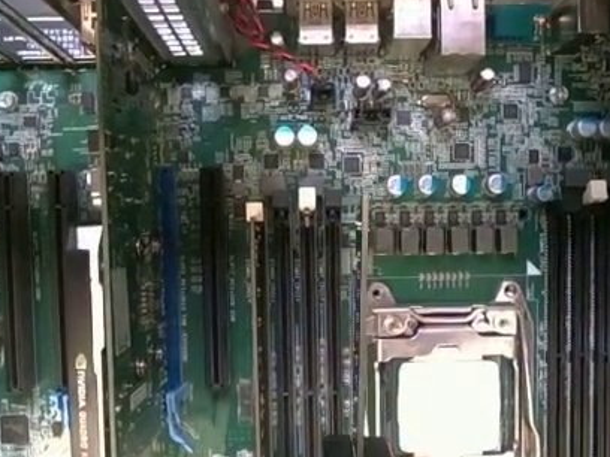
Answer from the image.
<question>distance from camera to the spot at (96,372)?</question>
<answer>about 17.5 cm</answer>
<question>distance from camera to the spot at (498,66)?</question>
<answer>about 25.0 cm</answer>
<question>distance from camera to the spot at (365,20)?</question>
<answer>about 23.3 cm</answer>
